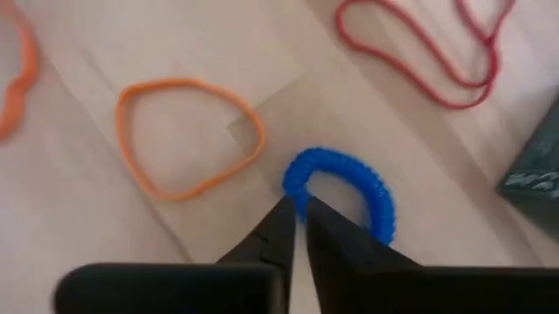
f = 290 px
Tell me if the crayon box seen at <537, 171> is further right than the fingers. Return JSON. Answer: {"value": true}
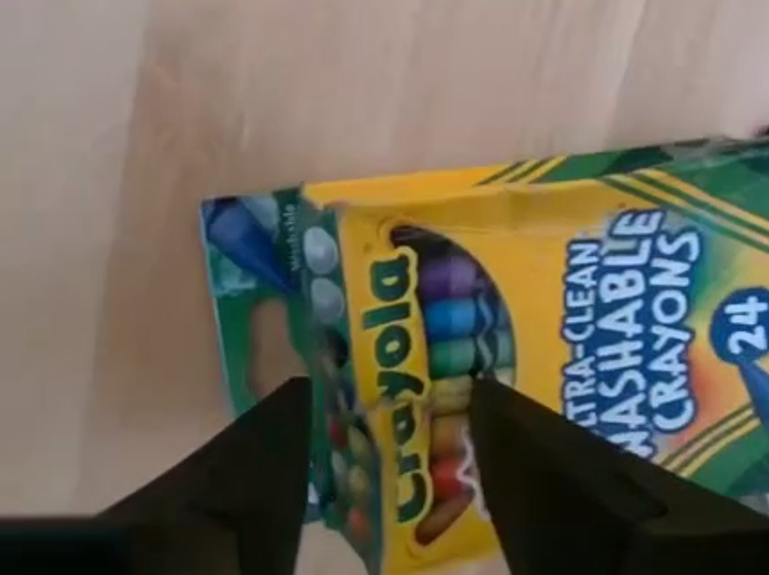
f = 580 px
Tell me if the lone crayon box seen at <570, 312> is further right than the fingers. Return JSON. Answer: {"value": true}
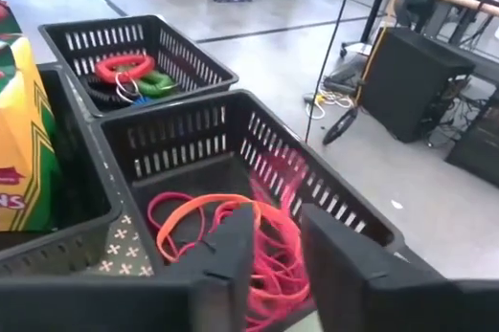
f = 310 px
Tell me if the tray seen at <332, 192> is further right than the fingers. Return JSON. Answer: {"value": true}
